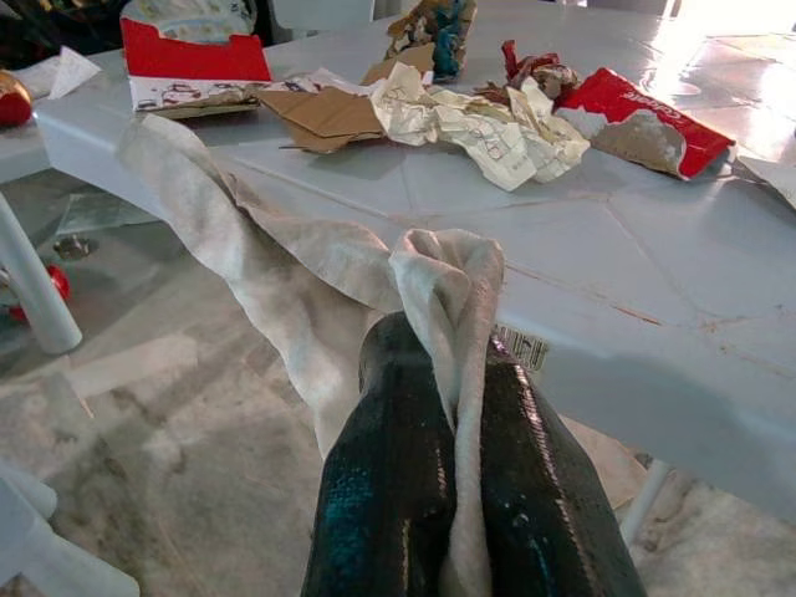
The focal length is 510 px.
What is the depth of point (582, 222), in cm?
27.4
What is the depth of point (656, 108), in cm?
34.2
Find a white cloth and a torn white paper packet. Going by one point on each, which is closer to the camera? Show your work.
White cloth: at (311, 280), depth ≈ 12.7 cm
Torn white paper packet: at (520, 143), depth ≈ 27.3 cm
Depths: 12.7 < 27.3
Closer to the camera: white cloth
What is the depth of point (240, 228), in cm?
12.8
